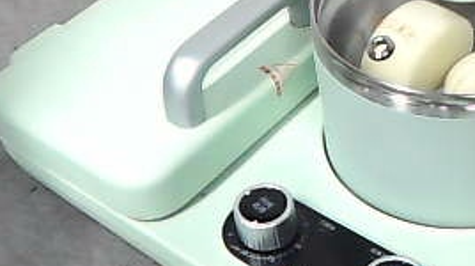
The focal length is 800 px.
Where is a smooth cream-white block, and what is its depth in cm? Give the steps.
Position in the image: (424, 38)
Edge pixels: (376, 29), (455, 60)
Size in pixels = sqrt((455 - 376)**2 + (60 - 29)**2) = 85 px
Physical size ~ 4.3 cm
Depth = focal length * physical size / size in pixels = 800 * 4.3 / 85 = 40.5 cm
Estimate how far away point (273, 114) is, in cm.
48.4
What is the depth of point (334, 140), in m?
0.43
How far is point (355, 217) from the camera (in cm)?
43.9
